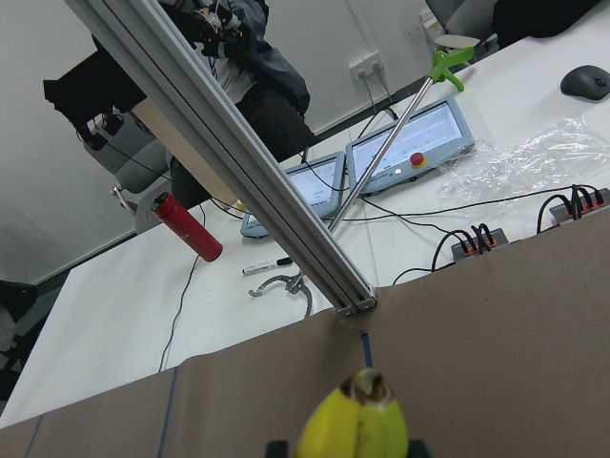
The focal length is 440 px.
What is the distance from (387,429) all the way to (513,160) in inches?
33.20

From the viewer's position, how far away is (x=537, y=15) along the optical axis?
106.0 cm

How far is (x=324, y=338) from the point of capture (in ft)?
2.36

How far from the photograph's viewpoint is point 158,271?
4.380 ft

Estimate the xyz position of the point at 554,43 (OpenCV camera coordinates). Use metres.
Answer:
(0.596, -0.442, 1.055)

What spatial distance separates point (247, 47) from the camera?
58.79 inches

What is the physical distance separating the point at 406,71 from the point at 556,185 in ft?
6.09

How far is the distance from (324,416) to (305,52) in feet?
7.97

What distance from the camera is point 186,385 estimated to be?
81.6cm

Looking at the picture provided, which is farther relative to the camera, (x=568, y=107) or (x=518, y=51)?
(x=518, y=51)

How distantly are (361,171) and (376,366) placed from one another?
22.00 inches

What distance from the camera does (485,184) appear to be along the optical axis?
0.87 m

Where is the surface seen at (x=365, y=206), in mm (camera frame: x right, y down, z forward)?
(139, -49, 1033)

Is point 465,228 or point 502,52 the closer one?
point 465,228

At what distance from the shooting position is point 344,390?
147 mm

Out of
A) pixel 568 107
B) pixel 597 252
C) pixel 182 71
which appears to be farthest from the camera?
pixel 568 107

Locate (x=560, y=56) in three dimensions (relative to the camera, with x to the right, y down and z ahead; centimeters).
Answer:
(58.7, -39.4, 101.3)

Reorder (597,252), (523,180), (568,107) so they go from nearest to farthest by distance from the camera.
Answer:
1. (597,252)
2. (523,180)
3. (568,107)

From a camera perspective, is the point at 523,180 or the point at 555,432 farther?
the point at 523,180

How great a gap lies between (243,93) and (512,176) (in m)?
1.04

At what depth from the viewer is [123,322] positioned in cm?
125.6

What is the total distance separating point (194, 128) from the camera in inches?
18.77

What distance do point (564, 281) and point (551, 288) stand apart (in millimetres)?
19
